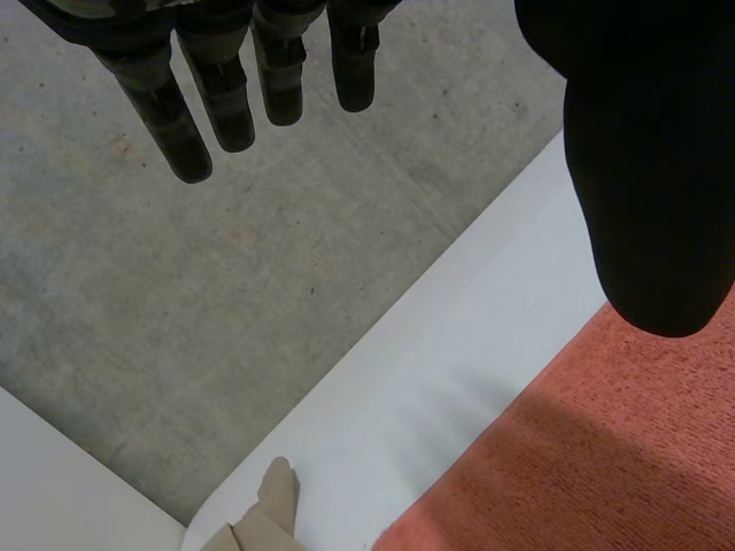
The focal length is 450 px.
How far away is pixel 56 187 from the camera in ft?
1.851

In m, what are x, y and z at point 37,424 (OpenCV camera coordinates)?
(-0.409, 0.179, 0.552)

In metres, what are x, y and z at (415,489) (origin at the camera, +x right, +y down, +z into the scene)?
(0.031, 0.140, 0.298)

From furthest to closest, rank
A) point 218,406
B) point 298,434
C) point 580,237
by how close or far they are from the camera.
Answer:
point 218,406 → point 298,434 → point 580,237

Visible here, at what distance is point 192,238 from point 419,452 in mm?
429

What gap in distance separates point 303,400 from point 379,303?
175 millimetres

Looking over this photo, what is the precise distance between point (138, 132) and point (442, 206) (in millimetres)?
428

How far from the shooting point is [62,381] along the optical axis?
0.584 meters

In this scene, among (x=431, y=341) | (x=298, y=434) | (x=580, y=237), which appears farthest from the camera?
(x=298, y=434)

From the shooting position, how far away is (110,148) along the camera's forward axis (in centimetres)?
57.4

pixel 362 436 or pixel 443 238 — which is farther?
pixel 443 238

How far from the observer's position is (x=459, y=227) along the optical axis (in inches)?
26.91

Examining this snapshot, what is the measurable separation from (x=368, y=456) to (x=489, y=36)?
61.9 cm

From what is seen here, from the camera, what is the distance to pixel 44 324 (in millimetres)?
574

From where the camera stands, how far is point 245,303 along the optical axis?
2.051 feet

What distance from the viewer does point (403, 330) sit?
1.794ft

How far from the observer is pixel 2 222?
554 mm

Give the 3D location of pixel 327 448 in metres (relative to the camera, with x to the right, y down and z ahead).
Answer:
(-0.041, 0.169, 0.449)

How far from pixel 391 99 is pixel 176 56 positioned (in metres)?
0.291

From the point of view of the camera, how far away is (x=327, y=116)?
2.067 ft

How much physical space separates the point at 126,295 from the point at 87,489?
0.238m

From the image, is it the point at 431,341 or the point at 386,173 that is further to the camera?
the point at 386,173

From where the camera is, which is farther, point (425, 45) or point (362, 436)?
point (425, 45)
